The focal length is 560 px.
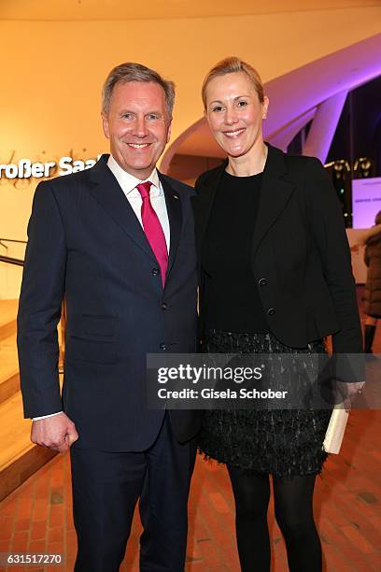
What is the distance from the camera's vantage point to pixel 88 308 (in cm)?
178

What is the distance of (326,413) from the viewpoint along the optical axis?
1.94 meters

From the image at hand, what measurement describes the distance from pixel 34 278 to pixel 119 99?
67cm

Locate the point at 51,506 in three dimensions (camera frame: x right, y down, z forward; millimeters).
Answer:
(-859, 1362, 3490)

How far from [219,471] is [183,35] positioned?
7197mm

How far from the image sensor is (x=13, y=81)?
9.00 m

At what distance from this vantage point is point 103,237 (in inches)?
70.2

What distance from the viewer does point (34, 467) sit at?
4.03 metres

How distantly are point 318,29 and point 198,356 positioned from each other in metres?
8.43

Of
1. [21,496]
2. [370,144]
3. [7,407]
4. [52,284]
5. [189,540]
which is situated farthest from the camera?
[370,144]

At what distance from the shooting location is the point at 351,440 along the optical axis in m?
4.49

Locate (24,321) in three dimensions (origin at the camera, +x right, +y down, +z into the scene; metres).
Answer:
(-0.51, 0.11, 1.75)

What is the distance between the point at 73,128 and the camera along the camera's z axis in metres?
9.02

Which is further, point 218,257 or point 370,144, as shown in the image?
point 370,144

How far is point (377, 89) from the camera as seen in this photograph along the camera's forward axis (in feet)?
57.5

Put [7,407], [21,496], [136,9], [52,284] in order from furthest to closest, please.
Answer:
[136,9]
[7,407]
[21,496]
[52,284]

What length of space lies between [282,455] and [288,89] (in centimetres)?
939

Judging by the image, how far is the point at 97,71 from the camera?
8.88 metres

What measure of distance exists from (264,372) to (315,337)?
0.21 meters

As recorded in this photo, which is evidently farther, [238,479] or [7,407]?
[7,407]

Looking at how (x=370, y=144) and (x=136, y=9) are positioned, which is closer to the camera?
(x=136, y=9)

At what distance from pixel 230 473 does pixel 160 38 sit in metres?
8.21

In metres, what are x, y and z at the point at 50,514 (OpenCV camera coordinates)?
(-0.84, 1.37, 3.38)
